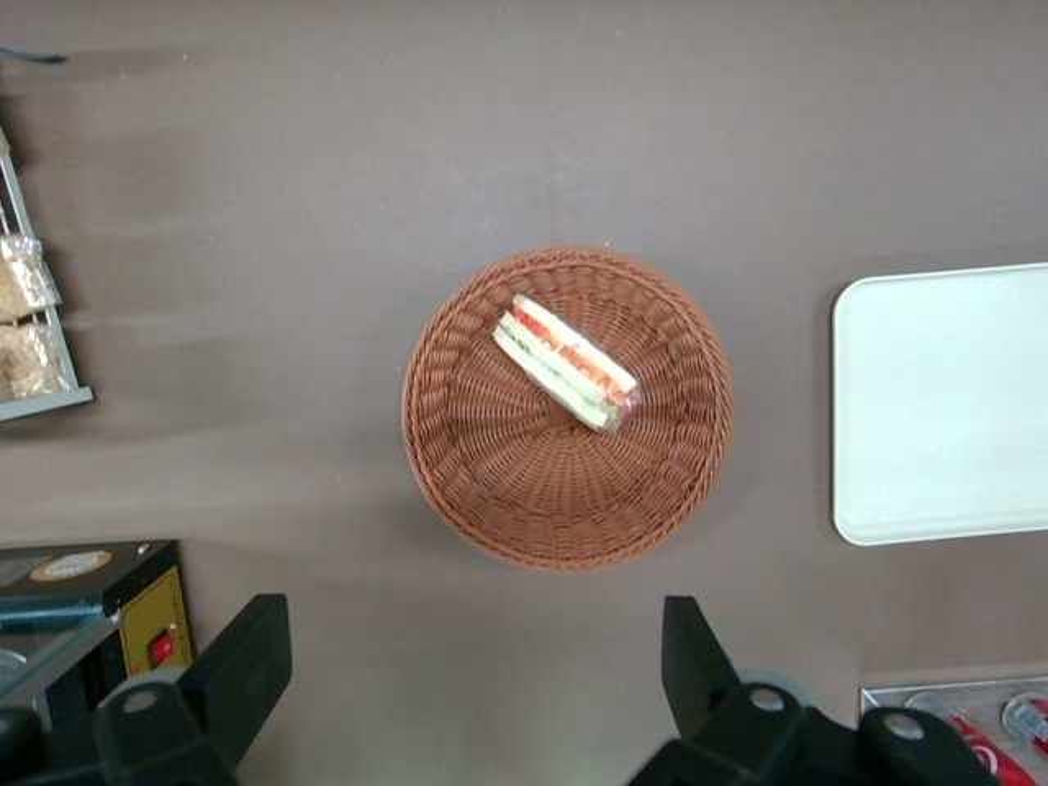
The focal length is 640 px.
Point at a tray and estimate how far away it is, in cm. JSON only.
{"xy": [944, 403], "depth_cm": 61.8}
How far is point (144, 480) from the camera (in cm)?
62.0
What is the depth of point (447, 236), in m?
0.586
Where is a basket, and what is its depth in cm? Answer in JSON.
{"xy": [508, 475], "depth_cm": 61.2}
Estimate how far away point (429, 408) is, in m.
0.577
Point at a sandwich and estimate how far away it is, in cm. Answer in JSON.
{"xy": [565, 362], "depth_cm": 51.0}
